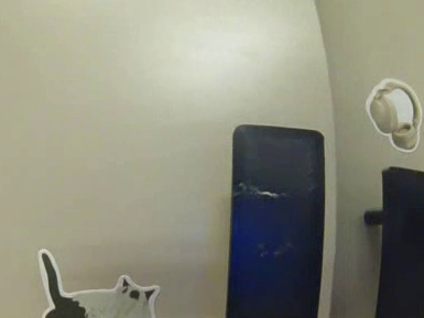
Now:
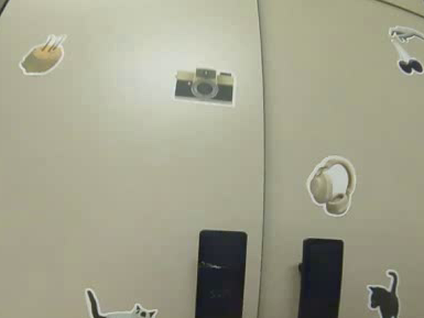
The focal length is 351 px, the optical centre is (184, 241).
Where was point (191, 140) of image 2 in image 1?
[207, 40]
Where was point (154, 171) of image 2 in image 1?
[156, 76]
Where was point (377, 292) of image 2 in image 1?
out of view
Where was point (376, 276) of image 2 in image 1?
out of view
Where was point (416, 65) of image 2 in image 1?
out of view
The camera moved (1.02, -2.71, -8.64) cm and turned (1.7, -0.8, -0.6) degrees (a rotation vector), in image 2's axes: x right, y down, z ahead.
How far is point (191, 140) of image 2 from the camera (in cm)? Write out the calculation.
Match in image 1: (207, 40)
Lens distortion: too large to triangulate
Depth ≈ 23.6 cm
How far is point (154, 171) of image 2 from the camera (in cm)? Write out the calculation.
Match in image 1: (156, 76)
Lens distortion: too large to triangulate
Depth ≈ 23.3 cm
